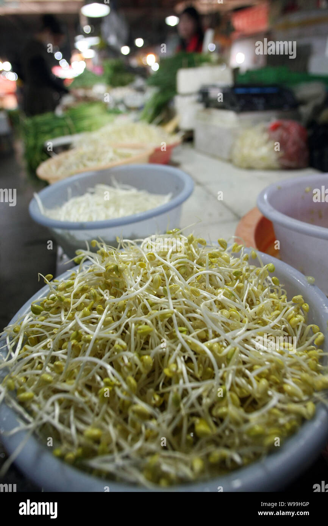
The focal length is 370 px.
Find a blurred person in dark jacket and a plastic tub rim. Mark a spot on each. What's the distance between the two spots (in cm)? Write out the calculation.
Blurred person in dark jacket: pixel (41, 69), depth ≈ 299.8 cm
Plastic tub rim: pixel (117, 220), depth ≈ 82.8 cm
Difference in the image plane ≈ 171.1 cm
Depth difference = 299.8 - 82.8 = 217.0 cm
Straight-line distance = sqrt(difference in the image plane^2 + depth difference^2) = sqrt(171.1^2 + 217.0^2) = 276.3 cm
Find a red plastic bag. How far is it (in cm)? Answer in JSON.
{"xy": [291, 143], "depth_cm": 145.7}
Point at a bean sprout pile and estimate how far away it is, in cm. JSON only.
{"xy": [105, 203], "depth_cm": 103.1}
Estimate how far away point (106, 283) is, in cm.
67.0
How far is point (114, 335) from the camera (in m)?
0.588
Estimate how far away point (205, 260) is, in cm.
69.4
